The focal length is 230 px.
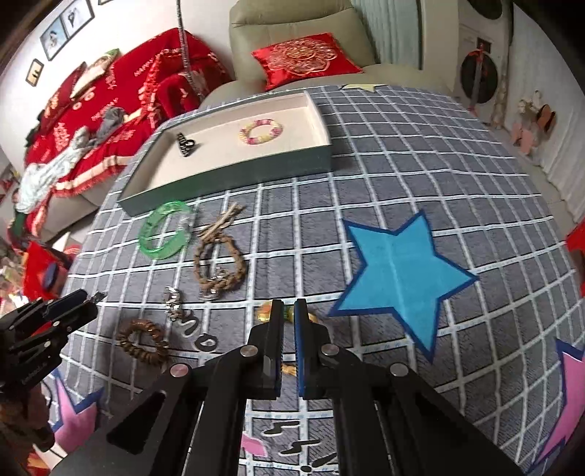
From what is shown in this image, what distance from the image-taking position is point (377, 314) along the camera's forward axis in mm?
152

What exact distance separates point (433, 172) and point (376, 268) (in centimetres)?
15.7

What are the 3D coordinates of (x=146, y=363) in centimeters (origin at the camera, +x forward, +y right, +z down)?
(15.4, -12.5, 10.1)

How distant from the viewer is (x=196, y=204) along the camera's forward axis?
25.4 cm

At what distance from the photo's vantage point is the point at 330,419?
0.118 meters

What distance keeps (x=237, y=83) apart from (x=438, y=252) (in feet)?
3.224

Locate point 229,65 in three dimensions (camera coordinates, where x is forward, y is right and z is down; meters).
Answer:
(1.187, -0.416, -1.338)

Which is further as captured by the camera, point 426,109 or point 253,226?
point 426,109

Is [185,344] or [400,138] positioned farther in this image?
[400,138]

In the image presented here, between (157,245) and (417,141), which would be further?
(417,141)

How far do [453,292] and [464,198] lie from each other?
121 mm

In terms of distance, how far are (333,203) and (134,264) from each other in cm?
23.7

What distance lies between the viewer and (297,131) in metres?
0.299

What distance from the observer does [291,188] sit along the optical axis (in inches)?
9.29

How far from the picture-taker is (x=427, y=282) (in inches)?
6.14

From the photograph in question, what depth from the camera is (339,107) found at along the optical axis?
1.099ft

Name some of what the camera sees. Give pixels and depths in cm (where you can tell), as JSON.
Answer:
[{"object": "braided rope bracelet", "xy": [220, 261]}, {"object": "shallow tray", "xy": [233, 183], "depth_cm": 24.6}, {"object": "silver charm", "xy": [173, 300], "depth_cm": 18.5}, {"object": "yellow sunflower hair tie", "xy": [264, 313]}, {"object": "pink-yellow bead bracelet", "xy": [261, 131]}, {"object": "brown coil hair tie", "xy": [142, 342]}]

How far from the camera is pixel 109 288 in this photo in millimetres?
213
